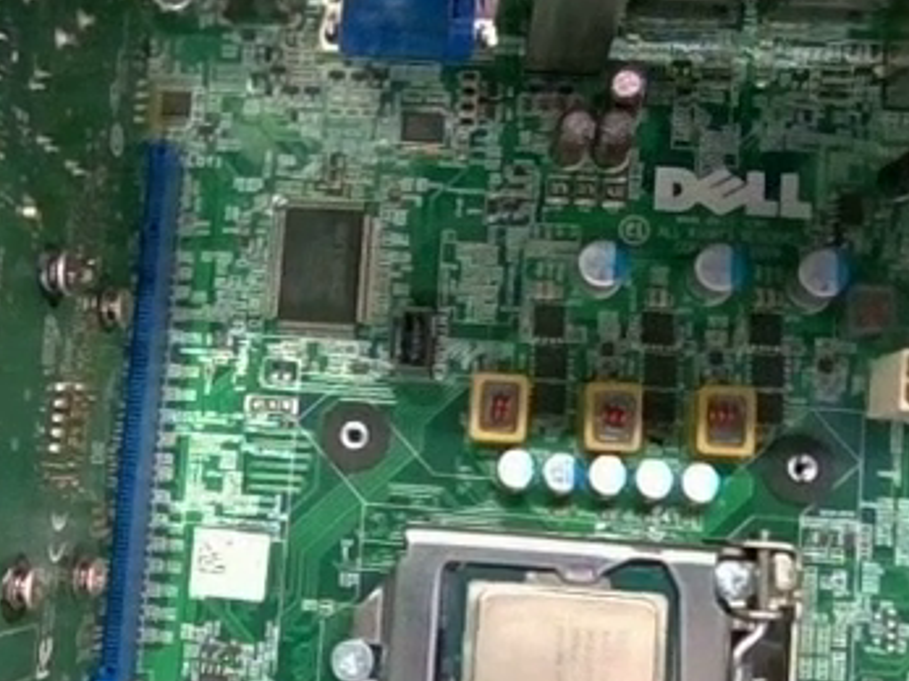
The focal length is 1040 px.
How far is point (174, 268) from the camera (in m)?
0.183
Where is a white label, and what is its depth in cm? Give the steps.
Pixel: (231, 559)
Opposite edges: (191, 561), (264, 568)
Apparent size = √((264 − 191)² + (568 − 561)²) = 73 px
Actual size ≈ 1.3 cm
Distance from the camera = focal length × actual size ÷ apparent size = 1040 × 1.3 ÷ 73 = 18.5 cm
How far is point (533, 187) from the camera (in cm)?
17.9
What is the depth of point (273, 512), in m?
0.178
